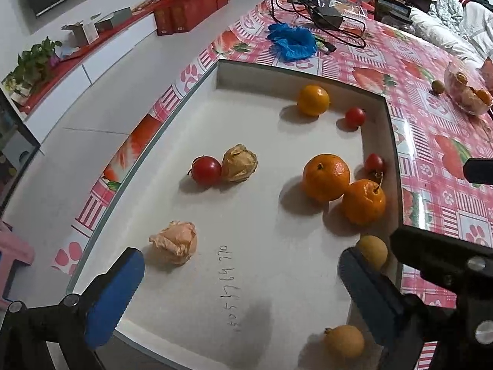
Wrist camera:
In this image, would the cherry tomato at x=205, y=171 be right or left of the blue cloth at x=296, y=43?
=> Left.
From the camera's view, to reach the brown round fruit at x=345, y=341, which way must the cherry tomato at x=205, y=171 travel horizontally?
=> Right.
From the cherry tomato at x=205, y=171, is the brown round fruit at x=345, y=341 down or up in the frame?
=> Down.
